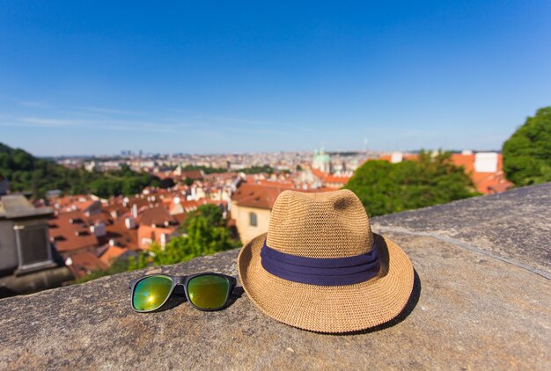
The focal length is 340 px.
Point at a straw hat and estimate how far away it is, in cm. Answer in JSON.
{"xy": [324, 265], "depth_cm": 46.1}
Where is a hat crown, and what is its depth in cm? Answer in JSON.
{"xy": [319, 225], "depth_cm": 47.4}
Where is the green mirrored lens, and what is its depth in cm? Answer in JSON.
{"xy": [208, 291], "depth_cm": 48.4}
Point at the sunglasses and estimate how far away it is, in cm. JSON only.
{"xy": [193, 289], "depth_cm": 48.1}
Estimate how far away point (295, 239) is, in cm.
47.2
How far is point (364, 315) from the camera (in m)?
0.431
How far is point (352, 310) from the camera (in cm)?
43.5
